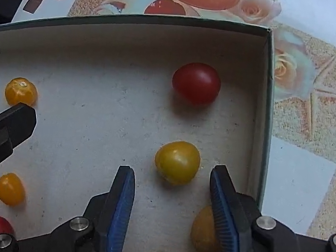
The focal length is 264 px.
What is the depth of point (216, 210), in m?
0.103
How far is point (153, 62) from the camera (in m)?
0.149
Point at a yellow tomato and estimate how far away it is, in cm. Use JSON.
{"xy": [177, 163], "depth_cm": 12.2}
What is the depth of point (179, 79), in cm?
13.0
